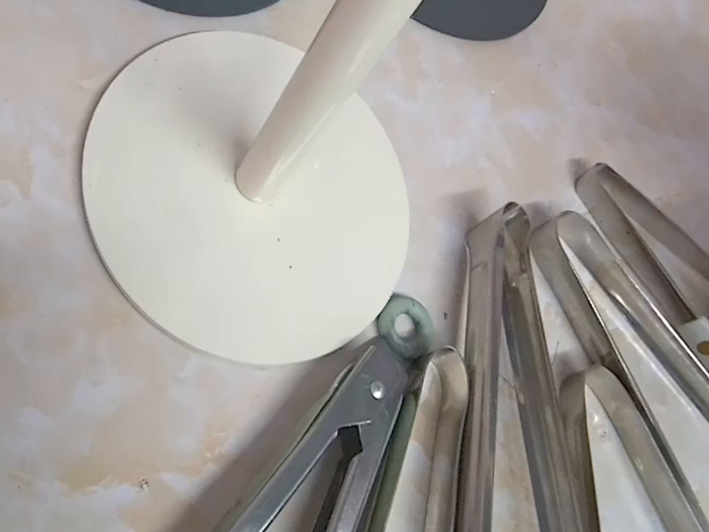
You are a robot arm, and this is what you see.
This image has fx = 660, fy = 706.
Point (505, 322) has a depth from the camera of 12 inches.
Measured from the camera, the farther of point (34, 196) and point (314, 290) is point (314, 290).
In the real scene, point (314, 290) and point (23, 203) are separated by 5 inches, point to point.
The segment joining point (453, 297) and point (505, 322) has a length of 1 inch.
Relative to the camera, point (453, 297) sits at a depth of 12 inches.
